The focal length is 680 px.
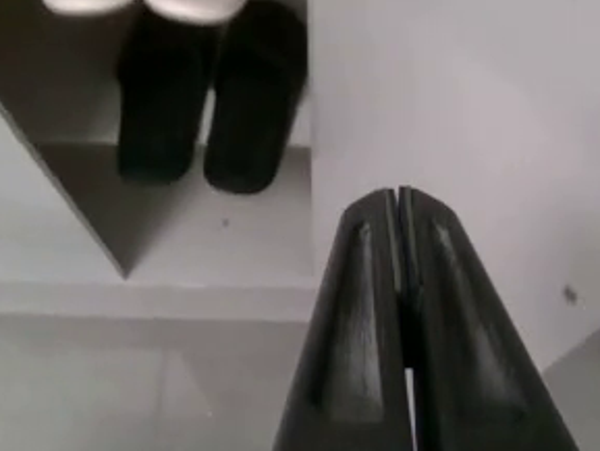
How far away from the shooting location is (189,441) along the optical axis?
3.473 feet

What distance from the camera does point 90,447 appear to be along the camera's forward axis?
1063 millimetres

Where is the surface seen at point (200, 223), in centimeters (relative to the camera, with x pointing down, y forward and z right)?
(-0.2, 103.1, -14.9)

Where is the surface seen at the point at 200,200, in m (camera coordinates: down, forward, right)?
(-0.037, 1.034, -0.150)

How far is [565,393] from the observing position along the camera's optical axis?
41.24 inches

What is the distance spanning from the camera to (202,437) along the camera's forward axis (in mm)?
1061

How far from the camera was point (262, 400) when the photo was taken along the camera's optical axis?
1078mm

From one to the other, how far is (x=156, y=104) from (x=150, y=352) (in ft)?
1.60

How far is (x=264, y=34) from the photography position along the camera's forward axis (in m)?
0.75

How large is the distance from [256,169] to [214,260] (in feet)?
0.97

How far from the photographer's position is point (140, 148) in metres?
0.74

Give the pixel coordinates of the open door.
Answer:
(520,86)

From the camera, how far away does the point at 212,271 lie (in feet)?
3.33
